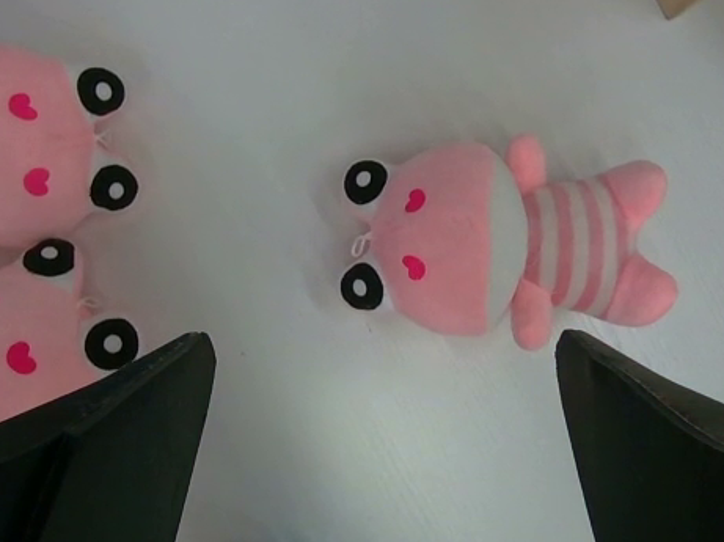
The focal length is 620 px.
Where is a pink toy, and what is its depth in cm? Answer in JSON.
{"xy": [473, 238], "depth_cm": 34.1}
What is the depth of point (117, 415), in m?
0.098
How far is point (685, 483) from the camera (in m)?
0.085
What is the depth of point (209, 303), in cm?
40.7
